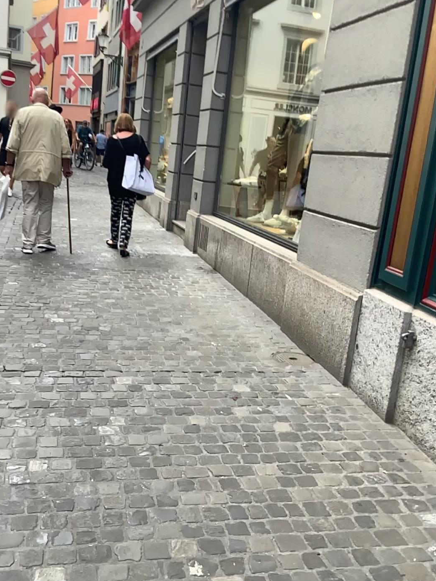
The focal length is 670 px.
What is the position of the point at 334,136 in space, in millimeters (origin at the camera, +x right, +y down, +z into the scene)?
(770, -1018, 4452)

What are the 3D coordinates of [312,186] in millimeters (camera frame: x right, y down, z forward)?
(668, -733, 4753)

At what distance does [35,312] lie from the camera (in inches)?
191

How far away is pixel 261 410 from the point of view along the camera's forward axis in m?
3.50

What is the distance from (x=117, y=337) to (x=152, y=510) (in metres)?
2.13

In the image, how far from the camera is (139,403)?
11.3 feet

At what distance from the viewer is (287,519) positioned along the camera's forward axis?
2472mm

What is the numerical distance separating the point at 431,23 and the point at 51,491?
2854 mm

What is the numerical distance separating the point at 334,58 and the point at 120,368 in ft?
8.21

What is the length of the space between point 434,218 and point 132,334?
85.2 inches

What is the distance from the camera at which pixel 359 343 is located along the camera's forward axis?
3882mm

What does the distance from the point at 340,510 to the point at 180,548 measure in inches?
27.2

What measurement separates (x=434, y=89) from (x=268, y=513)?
2234 mm

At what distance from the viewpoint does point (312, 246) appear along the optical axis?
4.71 meters

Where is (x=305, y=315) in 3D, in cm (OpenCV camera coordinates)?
(62, 18, 469)

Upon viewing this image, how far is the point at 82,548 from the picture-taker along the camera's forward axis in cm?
219

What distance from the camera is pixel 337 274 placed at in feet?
14.2

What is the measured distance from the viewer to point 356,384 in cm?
386
